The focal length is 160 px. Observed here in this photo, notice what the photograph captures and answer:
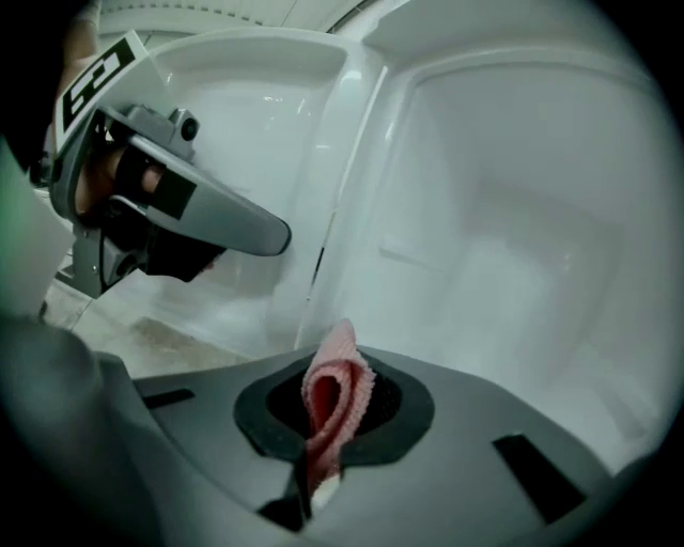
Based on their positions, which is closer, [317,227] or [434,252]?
[317,227]

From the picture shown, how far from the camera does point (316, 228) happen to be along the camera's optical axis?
12.5 cm

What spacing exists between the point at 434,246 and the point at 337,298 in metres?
0.124

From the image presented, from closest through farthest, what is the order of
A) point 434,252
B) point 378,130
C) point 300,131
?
point 378,130
point 300,131
point 434,252

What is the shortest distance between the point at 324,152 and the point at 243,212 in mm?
78

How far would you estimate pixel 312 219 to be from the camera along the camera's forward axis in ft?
0.401

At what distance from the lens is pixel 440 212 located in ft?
0.492

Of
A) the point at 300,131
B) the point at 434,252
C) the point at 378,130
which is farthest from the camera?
the point at 434,252

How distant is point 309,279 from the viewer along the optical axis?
14.0 centimetres

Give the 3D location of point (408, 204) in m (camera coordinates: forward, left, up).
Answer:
(0.127, -0.057, 0.055)

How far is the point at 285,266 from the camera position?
13.3 centimetres

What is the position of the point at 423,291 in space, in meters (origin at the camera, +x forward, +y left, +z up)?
(0.192, -0.105, -0.029)

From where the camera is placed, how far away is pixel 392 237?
134mm

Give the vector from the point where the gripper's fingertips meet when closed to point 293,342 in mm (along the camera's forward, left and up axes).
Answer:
(55, 46, -28)

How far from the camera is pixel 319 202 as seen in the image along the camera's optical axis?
0.118 m

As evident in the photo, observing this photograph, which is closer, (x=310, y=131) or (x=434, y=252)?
(x=310, y=131)

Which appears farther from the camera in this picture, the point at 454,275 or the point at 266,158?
the point at 454,275

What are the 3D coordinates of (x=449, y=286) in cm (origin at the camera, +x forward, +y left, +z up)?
(19.9, -14.9, -2.6)

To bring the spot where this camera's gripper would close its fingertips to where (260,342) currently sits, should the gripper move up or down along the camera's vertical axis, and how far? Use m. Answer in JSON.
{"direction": "down", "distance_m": 0.035}

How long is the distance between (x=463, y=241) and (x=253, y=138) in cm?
26.9

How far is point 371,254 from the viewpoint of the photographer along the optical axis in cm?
13.2

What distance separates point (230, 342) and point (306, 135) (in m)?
0.243

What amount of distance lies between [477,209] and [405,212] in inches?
5.23

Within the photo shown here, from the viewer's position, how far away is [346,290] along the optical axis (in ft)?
0.449

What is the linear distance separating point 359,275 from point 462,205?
0.517 feet

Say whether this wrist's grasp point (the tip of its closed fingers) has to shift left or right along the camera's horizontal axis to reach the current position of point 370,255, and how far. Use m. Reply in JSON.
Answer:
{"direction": "right", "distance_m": 0.030}

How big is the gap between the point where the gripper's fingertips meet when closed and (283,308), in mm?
64
